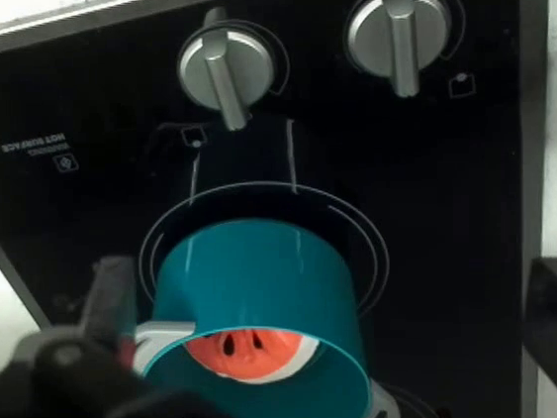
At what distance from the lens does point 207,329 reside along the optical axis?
0.330m

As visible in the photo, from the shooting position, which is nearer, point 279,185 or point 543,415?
point 279,185

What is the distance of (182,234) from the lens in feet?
1.320

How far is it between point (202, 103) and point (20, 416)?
0.237 meters

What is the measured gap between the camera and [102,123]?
1.147 feet

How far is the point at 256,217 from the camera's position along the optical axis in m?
0.390

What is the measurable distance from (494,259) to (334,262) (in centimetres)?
9.5

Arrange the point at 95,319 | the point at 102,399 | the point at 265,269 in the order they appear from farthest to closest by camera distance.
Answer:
the point at 265,269 → the point at 95,319 → the point at 102,399

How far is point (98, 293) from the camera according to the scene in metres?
0.135

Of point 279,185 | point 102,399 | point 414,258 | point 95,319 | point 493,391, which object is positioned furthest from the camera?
point 493,391

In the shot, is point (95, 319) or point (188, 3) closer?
point (95, 319)

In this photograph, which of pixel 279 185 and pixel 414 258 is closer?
pixel 279 185

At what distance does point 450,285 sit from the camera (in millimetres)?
438

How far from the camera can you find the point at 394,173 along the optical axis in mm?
377

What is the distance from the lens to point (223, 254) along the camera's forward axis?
1.200 ft

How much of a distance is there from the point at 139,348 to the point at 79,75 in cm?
13.1

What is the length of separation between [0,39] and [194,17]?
0.090 meters

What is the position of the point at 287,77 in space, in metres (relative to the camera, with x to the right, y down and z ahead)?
(0.004, -0.060, 0.334)

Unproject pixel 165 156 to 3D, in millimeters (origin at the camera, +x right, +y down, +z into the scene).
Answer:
(-58, -27, 365)

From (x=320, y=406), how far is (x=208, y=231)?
114mm

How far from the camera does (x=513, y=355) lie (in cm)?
48.4

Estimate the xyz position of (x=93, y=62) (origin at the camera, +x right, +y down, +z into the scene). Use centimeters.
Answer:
(-8.5, -6.8, 32.6)

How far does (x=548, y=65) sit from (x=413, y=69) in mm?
72
